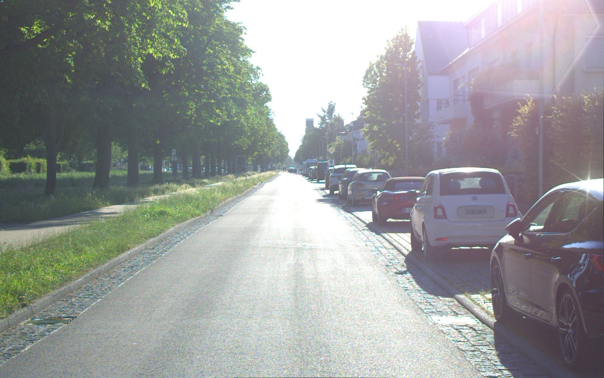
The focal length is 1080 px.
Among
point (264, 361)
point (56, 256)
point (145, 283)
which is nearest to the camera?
point (264, 361)

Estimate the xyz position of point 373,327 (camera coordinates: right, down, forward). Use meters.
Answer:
(0.73, 1.40, 10.69)

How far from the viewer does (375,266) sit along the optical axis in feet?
55.8

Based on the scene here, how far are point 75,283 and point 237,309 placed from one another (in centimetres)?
317

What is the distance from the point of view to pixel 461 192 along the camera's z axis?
1748 centimetres

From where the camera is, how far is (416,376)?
8065 mm

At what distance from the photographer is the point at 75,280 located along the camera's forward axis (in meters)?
14.2

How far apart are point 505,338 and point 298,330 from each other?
1.97m

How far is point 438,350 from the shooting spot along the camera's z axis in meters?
9.37

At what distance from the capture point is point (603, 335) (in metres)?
7.58

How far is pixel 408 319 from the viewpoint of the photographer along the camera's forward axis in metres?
11.3

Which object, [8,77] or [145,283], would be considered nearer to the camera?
[145,283]

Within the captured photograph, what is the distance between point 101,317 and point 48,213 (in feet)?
56.8

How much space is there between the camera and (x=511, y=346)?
31.8ft

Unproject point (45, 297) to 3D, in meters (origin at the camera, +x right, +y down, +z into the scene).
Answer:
(-2.95, 1.29, 12.50)

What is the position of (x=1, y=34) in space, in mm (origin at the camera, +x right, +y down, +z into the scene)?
(-8241, -4122, 29739)

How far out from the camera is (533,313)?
1046 cm

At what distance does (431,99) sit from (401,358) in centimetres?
6673

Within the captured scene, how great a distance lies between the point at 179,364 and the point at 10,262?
6.61 meters

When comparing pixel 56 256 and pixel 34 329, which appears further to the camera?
pixel 56 256

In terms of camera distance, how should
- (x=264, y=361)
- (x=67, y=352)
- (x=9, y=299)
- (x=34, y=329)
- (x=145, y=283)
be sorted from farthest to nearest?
(x=145, y=283) > (x=9, y=299) > (x=34, y=329) > (x=67, y=352) > (x=264, y=361)

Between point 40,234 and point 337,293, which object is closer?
point 337,293

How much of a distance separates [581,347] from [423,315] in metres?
3.74
